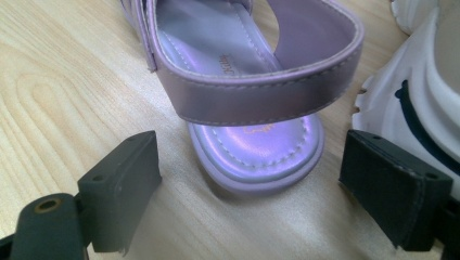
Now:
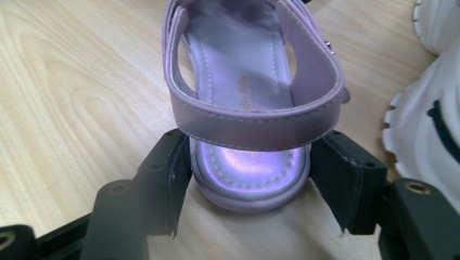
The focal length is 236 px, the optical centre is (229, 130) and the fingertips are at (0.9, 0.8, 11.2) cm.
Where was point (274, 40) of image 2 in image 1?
[239, 13]
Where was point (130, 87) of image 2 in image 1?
[83, 72]
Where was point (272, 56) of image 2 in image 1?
[244, 30]
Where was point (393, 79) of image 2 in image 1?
[367, 62]
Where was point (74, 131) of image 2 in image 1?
[16, 121]
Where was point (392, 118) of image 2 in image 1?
[362, 102]
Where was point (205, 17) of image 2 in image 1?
out of view
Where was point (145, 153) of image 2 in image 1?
[96, 145]
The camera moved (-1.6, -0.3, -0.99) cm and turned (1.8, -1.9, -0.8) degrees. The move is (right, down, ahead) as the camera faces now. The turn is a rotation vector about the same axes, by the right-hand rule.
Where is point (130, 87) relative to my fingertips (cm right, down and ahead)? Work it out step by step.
Same point in image 1: (83, 72)
Lens distortion: small
With the camera's turn undone = (83, 72) rotated by (-1.8, 1.9, 0.8) degrees = (95, 79)
Shift in x = 95 - 130 = -35 px
Pixels from centre = 95 - 229 = -134 px
Depth = (focal length * move right - pixels from centre * move ahead) / shift = (236 * (-1.6) - (-134) * (-0.99)) / (-35) = (-377.6 - 132.66) / (-35) = -510.26 / (-35) = 14.6 cm
Right of the camera = (x - centre x) * depth / focal length = (130 - 229) * 14.6 / 236 = -6.1 cm
Down from the camera = (y - centre y) * depth / focal length = (87 - 130) * 14.6 / 236 = -2.7 cm
Offset = (right, down, depth) - fingertips = (-6.1, -2.7, 14.6) - (0.9, 0.8, 11.2) = (-7.0, -3.5, 3.4) cm
Between the fingers? no
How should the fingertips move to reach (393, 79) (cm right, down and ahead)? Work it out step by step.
Same point in image 1: (367, 62)
Lens distortion: small
With the camera's turn undone = (367, 62) rotated by (-1.8, 1.9, 0.8) degrees = (377, 71)
Shift in x = 377 - 393 = -16 px
Pixels from centre = 377 - 229 = 148 px
Depth = (focal length * move right - pixels from centre * move ahead) / shift = (236 * (-1.6) - 148 * (-0.99)) / (-16) = (-377.6 - (-146.52)) / (-16) = -231.08 / (-16) = 14.4 cm
Right of the camera = (x - centre x) * depth / focal length = (393 - 229) * 14.4 / 236 = 10.0 cm
Down from the camera = (y - centre y) * depth / focal length = (79 - 130) * 14.4 / 236 = -3.1 cm
Offset = (right, down, depth) - fingertips = (10.0, -3.1, 14.4) - (0.9, 0.8, 11.2) = (9.1, -3.9, 3.2) cm
Between the fingers? no
